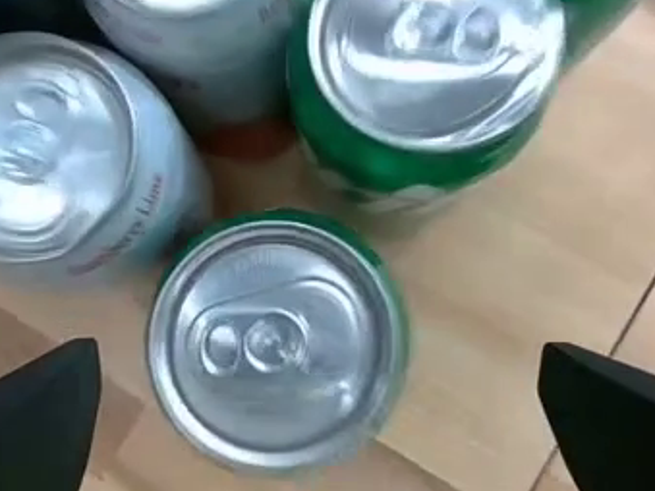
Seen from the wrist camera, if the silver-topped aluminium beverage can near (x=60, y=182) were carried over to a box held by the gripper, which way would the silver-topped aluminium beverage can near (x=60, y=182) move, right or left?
right
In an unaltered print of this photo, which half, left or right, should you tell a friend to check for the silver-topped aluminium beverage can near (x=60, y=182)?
left
